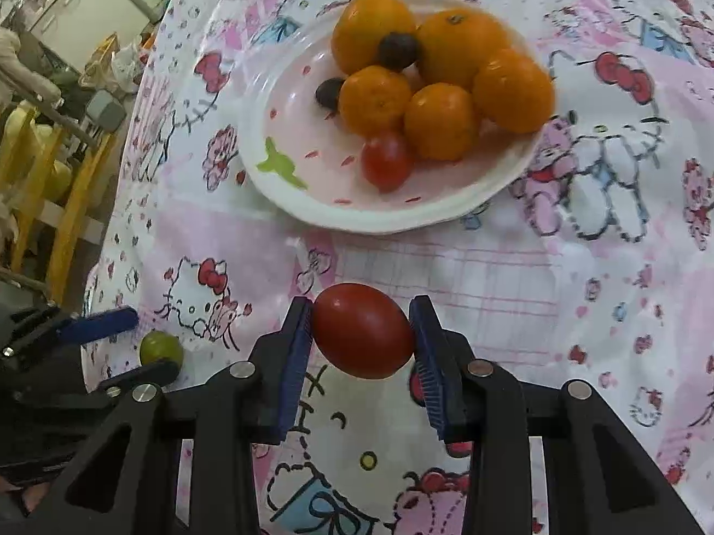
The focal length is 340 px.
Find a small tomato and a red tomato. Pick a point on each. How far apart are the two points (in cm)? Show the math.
Small tomato: at (387, 159), depth ≈ 17.4 cm
Red tomato: at (362, 330), depth ≈ 10.5 cm
Difference in the image plane ≈ 6.8 cm
Depth difference = 17.4 − 10.5 = 6.9 cm
Total distance = √(difference in the image plane² + depth difference²) = √(6.8² + 6.9²) = 9.7 cm
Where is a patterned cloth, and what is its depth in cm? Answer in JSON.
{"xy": [648, 295], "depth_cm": 11.4}
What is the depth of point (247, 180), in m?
0.22
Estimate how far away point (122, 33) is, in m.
1.68
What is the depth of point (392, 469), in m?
0.12
